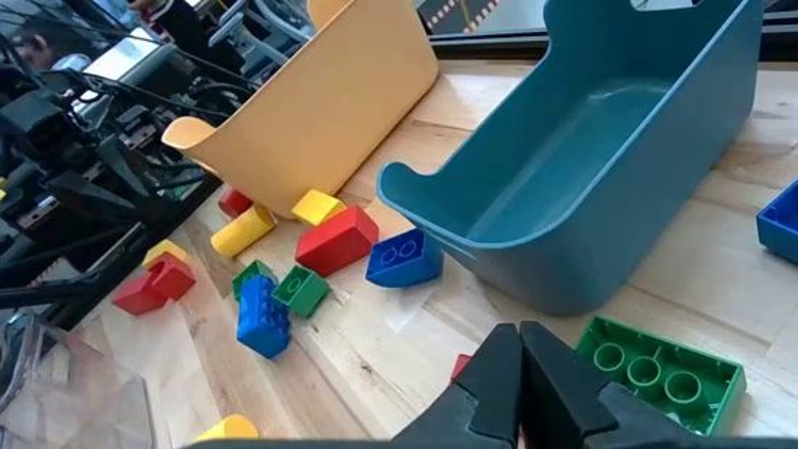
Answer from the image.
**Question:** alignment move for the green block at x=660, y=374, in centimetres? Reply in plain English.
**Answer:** 6.6 centimeters to the right and 5.1 centimeters down, then it's aligned.

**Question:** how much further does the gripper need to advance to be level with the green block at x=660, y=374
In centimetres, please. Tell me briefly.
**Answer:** Still 6.4 centimeters.

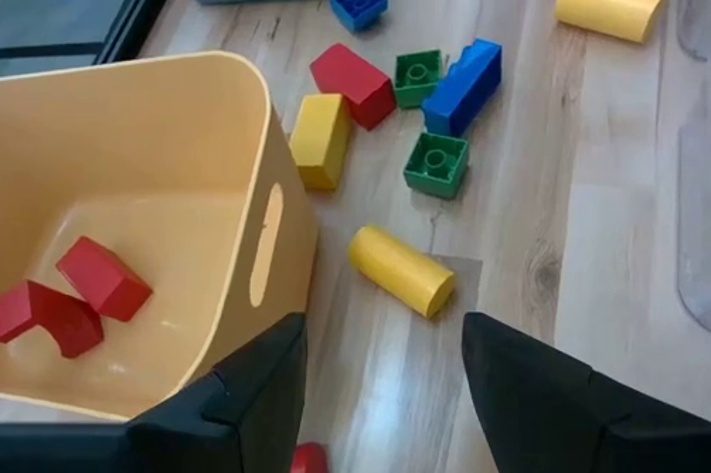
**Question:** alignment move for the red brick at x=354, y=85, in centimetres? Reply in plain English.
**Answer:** 0.2 centimeters to the left and 6.0 centimeters up, then it's aligned.

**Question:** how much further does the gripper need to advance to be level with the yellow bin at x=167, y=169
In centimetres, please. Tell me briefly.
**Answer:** Still 23.7 centimeters.

